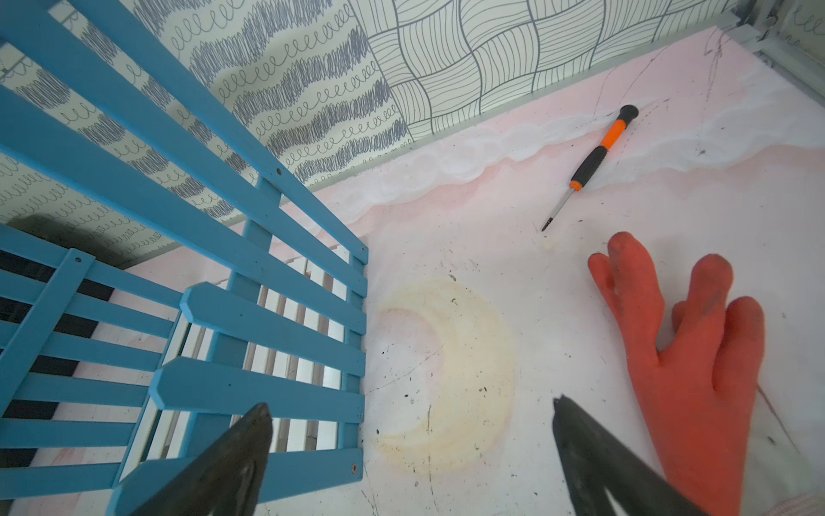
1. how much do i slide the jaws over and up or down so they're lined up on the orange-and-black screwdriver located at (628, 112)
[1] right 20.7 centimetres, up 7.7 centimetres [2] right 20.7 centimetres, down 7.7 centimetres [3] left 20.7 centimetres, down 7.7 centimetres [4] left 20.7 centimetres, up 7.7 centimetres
1
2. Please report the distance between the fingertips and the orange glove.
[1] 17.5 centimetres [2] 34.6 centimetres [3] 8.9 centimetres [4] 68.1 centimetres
1
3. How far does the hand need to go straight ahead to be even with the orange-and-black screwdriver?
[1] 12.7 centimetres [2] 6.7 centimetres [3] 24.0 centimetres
3
